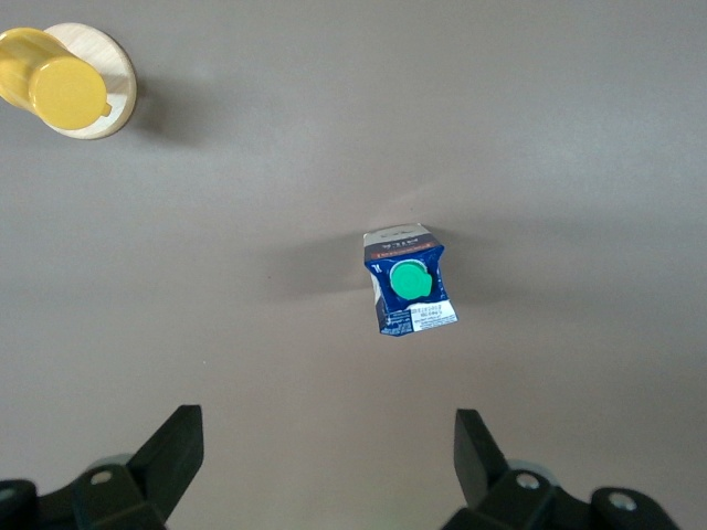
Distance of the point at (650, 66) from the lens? 0.516 m
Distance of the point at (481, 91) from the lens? 0.521 m
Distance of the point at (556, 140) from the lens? 0.533 m
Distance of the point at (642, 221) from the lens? 0.554 m
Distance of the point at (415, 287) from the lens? 0.362 m
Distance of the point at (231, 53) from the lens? 0.513 m
